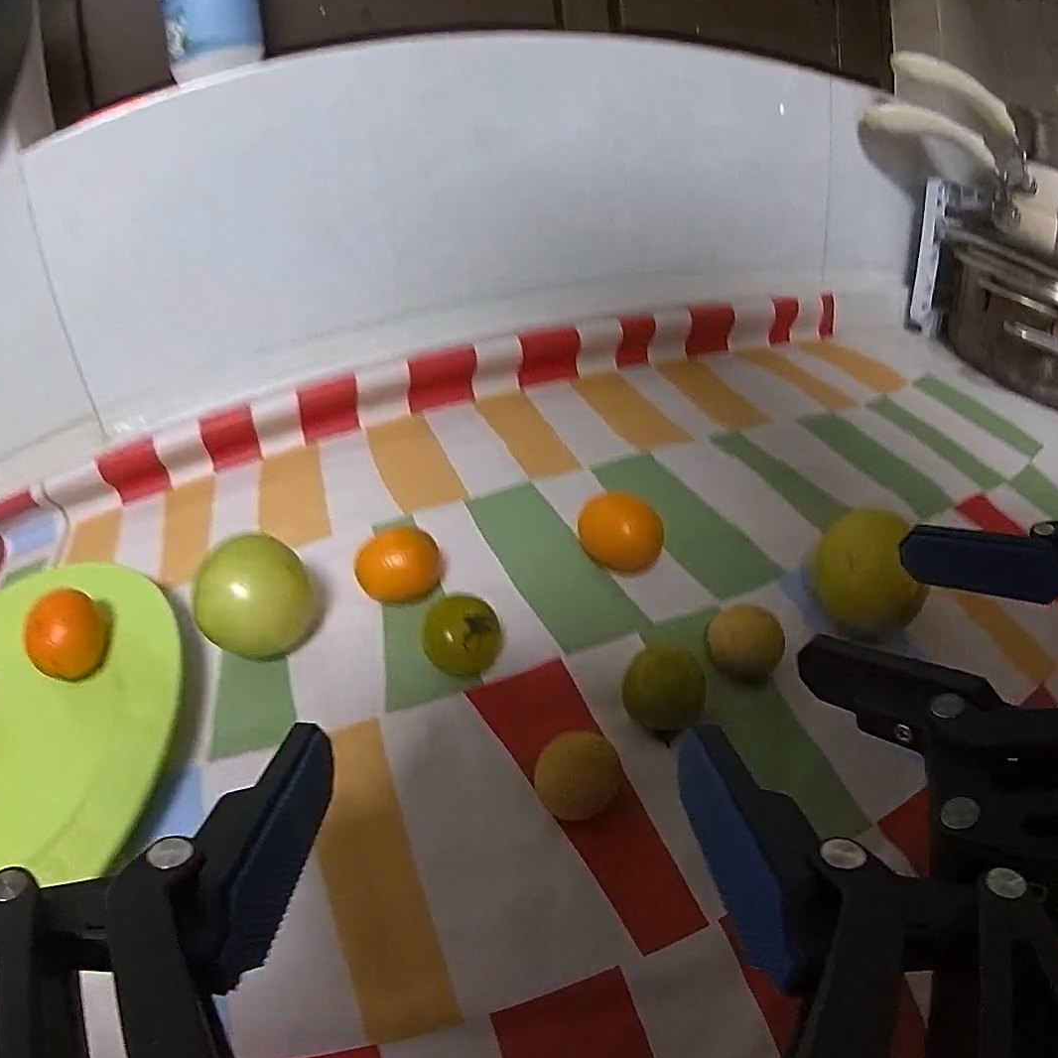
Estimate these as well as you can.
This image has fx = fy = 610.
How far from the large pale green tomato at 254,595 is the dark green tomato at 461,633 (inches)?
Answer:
About 3.1 in
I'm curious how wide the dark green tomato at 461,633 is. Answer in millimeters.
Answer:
About 30 mm
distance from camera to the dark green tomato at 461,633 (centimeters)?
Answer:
About 20.8 cm
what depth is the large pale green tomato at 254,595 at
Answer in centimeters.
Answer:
About 21.3 cm
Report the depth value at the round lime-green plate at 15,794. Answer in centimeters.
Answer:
About 18.0 cm
